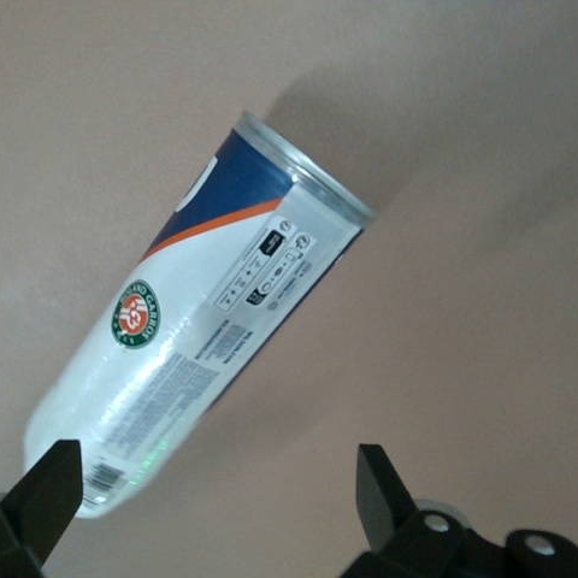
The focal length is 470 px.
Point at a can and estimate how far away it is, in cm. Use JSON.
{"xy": [265, 222], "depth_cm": 18.0}
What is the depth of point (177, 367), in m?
0.203
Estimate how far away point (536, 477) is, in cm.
29.5
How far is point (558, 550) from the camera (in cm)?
9.3
